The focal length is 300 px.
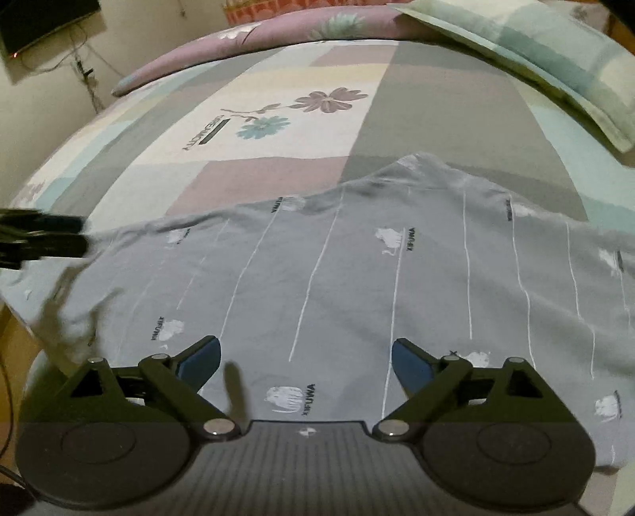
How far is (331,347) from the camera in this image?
0.160 m

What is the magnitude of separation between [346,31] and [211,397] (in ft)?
3.068

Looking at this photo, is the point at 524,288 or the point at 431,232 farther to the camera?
the point at 431,232

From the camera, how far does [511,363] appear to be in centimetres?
7.7

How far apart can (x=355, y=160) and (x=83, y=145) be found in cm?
84.8

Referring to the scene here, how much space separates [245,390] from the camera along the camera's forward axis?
6.04 inches

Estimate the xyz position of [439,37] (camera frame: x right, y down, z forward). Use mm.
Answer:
(354, -649, 557)

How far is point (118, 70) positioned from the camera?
52.33 inches

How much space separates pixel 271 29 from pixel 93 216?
820mm

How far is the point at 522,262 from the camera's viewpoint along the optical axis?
0.532 feet

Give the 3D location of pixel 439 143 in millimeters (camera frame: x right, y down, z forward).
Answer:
(135, -136, 266)

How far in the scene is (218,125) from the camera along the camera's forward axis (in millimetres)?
393

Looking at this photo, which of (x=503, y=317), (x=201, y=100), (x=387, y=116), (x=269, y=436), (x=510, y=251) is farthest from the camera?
(x=201, y=100)

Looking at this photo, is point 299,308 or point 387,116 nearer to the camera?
point 299,308

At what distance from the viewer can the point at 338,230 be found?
8.21 inches

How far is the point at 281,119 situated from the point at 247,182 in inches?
5.83

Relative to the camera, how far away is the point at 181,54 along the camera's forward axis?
0.833 m

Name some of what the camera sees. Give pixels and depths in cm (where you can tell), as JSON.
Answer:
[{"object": "checked pillow", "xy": [556, 59]}, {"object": "grey garment", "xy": [357, 278], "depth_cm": 18.3}, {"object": "rolled pink quilt", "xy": [258, 36], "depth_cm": 71.9}, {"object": "patchwork bedsheet", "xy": [278, 119], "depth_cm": 36.4}]
